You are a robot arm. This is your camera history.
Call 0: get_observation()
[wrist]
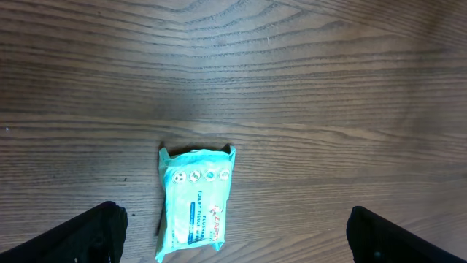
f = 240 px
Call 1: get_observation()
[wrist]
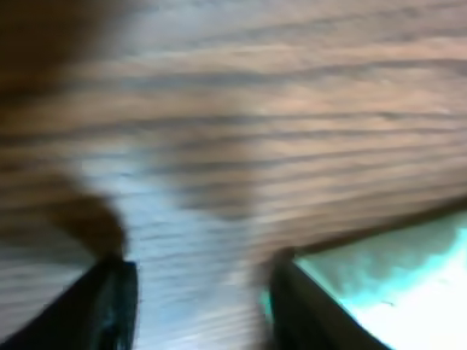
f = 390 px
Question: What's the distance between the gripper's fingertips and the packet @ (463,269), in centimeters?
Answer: 8.9

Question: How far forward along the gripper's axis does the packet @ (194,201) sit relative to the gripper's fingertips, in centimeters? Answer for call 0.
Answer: 11.2

